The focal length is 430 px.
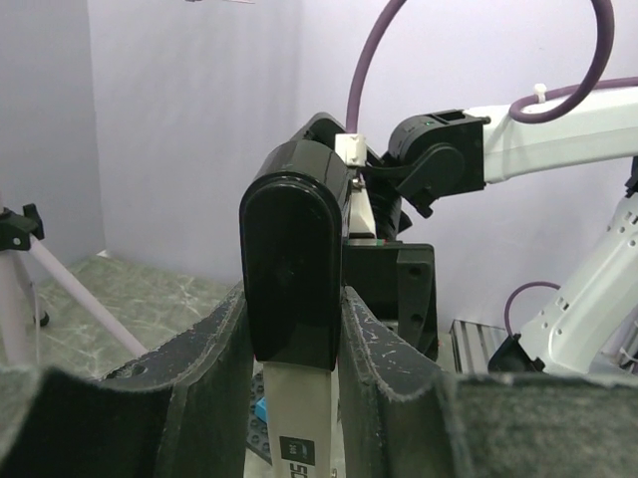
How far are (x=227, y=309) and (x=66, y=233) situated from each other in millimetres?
795

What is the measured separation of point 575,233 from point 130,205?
799 mm

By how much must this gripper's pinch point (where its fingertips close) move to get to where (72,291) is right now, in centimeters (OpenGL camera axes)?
(-21.6, -2.9, -23.6)

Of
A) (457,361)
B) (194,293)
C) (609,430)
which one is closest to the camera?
(609,430)

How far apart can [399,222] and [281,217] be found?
282 mm

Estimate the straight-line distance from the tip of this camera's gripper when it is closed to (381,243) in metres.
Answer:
0.14

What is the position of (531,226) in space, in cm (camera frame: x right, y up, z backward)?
(34.8, 2.0, -70.2)

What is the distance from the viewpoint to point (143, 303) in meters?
0.72

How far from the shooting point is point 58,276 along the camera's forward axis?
0.38 metres

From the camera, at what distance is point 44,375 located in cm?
3.5

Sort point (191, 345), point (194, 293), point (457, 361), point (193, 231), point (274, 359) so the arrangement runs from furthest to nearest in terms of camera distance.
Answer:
point (193, 231) → point (194, 293) → point (457, 361) → point (274, 359) → point (191, 345)

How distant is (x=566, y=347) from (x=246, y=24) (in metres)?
0.62

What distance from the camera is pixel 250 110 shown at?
72.0cm

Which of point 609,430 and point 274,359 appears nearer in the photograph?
point 609,430

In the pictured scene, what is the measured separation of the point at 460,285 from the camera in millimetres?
767

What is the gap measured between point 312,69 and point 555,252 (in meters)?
0.50

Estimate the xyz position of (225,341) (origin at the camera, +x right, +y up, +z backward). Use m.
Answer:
(-0.020, -0.022, -0.093)

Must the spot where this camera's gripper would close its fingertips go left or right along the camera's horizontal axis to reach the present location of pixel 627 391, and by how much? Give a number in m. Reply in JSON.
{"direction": "right", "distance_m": 0.031}

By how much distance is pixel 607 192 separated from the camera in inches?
25.92

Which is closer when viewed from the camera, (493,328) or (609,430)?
(609,430)

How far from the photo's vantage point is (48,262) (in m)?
0.37

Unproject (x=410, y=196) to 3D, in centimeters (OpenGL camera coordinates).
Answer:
(7.1, 3.3, -33.5)

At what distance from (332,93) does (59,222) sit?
530 millimetres

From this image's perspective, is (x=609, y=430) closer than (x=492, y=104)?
Yes

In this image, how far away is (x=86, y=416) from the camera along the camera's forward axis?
0.04m

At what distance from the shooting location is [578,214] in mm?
680

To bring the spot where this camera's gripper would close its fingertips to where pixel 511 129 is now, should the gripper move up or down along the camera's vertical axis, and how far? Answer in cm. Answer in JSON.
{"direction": "up", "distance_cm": 10.3}
